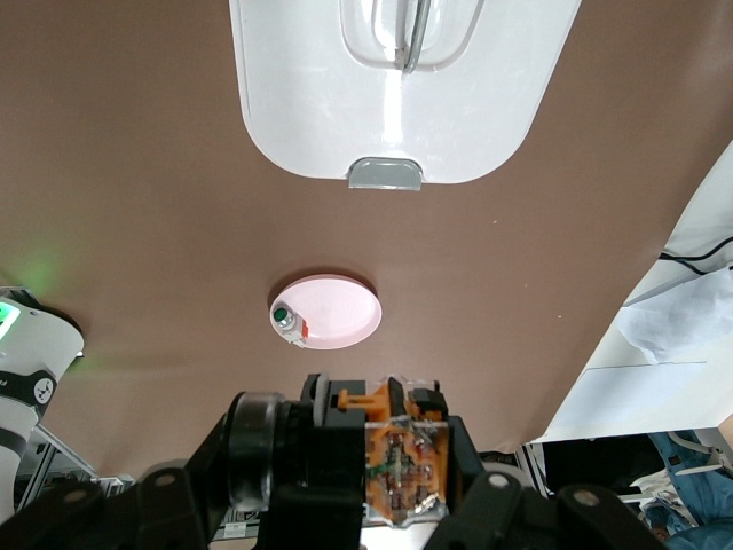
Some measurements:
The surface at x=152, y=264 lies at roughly 63.3 cm from the camera.
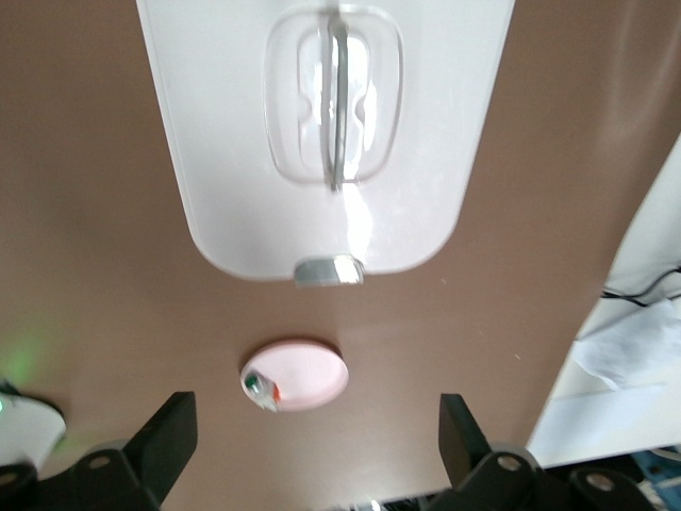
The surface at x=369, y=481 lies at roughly 107.3 cm from the camera.
